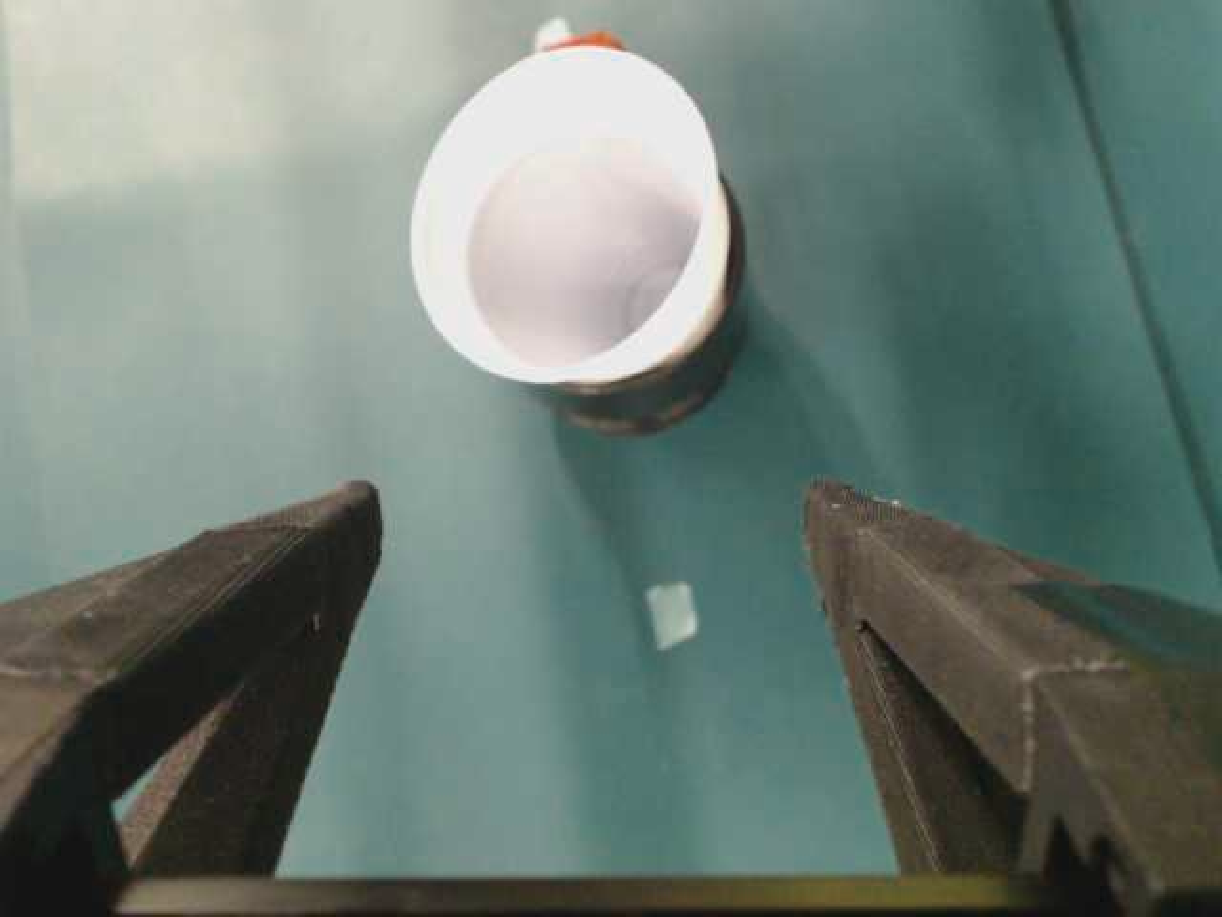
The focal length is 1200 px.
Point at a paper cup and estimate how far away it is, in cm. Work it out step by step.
Position in the image: (579, 228)
Edge pixels: (576, 46), (576, 421)
Size in the image = 421 - 46 = 375 px
True size ≈ 10.0 cm
Depth = focal length × true size / size in the image = 1200 × 10.0 / 375 = 32.0 cm
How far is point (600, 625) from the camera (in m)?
0.344
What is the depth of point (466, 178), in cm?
29.8
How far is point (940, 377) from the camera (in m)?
0.345
